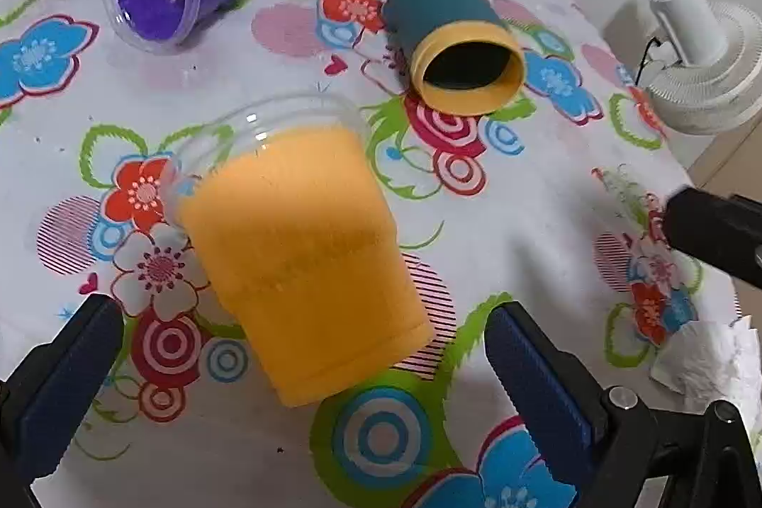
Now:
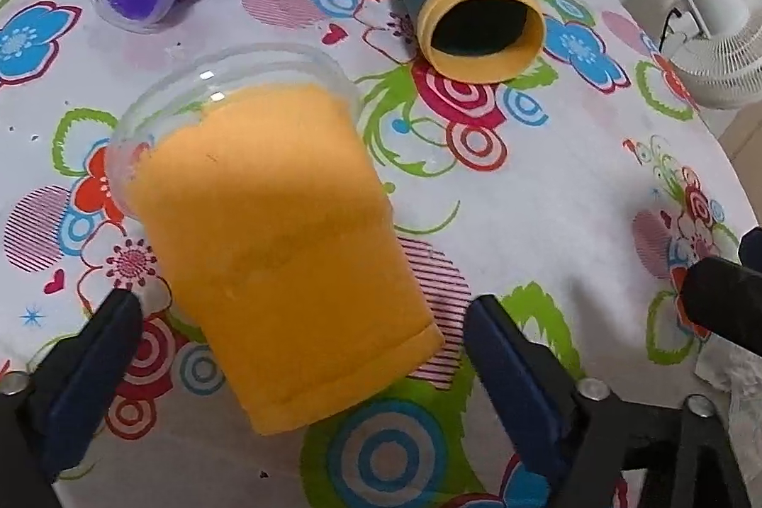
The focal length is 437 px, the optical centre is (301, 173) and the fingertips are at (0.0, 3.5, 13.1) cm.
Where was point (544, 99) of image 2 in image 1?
[521, 130]
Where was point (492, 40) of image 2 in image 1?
[478, 77]
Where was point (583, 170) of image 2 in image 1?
[554, 195]
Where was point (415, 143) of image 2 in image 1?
[405, 169]
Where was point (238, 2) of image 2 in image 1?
[248, 29]
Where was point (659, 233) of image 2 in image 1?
[620, 252]
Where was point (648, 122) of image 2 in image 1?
[617, 151]
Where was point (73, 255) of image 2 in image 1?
[105, 260]
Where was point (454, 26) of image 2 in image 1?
[444, 64]
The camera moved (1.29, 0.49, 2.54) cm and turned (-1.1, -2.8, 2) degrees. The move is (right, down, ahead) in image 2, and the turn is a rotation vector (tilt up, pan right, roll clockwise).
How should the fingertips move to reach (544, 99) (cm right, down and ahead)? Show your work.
Same point in image 1: (521, 130)
Lens distortion: too large to triangulate
Estimated depth ~ 21.3 cm
Right of the camera ~ 13.5 cm
Down from the camera ~ -4.1 cm
From the fingertips = (right, down, depth) - fingertips = (13.5, -4.1, 21.3) - (0.0, 3.5, 13.1) = (13.5, -7.6, 8.2) cm
Between the fingers? no
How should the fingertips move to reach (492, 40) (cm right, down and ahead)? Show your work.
Same point in image 1: (478, 77)
Lens distortion: too large to triangulate
Estimated depth ~ 22.5 cm
Right of the camera ~ 11.0 cm
Down from the camera ~ -7.6 cm
From the fingertips = (right, down, depth) - fingertips = (11.0, -7.6, 22.5) - (0.0, 3.5, 13.1) = (11.0, -11.1, 9.4) cm
Between the fingers? no
